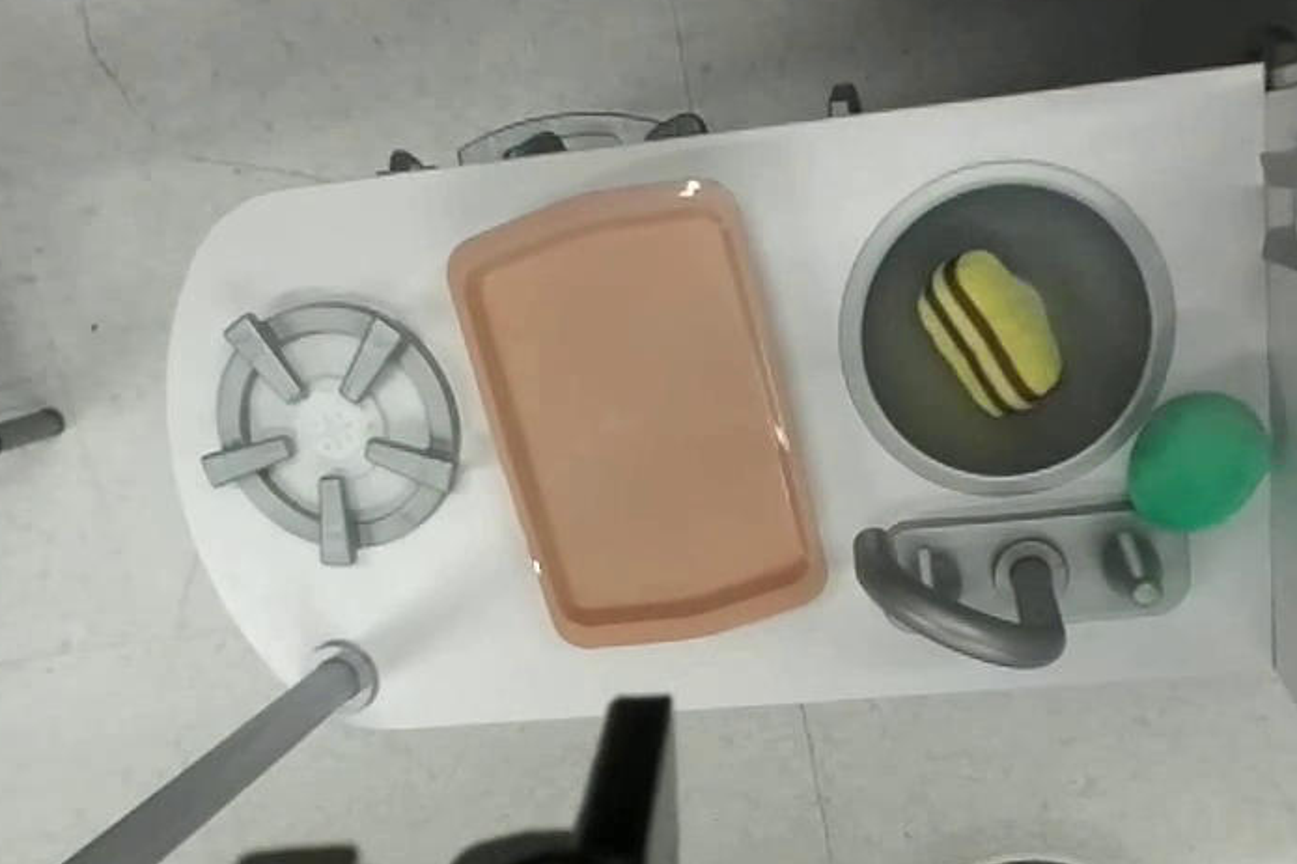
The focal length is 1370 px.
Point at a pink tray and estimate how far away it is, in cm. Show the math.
Position in the image: (639, 411)
Edges: (582, 196), (695, 637)
Size in pixels = sqrt((695 - 582)^2 + (637 - 196)^2) = 455 px
Actual size: about 23.1 cm
Depth = focal length * actual size / size in pixels = 1370 * 23.1 / 455 = 69.6 cm
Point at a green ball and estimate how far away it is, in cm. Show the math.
Position in the image: (1197, 461)
Edges: (1153, 529), (1239, 400)
Size in pixels = sqrt((1239 - 1153)^2 + (529 - 400)^2) = 155 px
Actual size: about 7.3 cm
Depth = focal length * actual size / size in pixels = 1370 * 7.3 / 155 = 64.5 cm
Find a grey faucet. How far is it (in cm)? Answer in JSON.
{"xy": [986, 633], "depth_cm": 56.8}
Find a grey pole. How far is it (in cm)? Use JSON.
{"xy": [120, 859], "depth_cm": 56.9}
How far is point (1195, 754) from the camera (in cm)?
123.2
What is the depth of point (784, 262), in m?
0.689
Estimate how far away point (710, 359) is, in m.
0.689
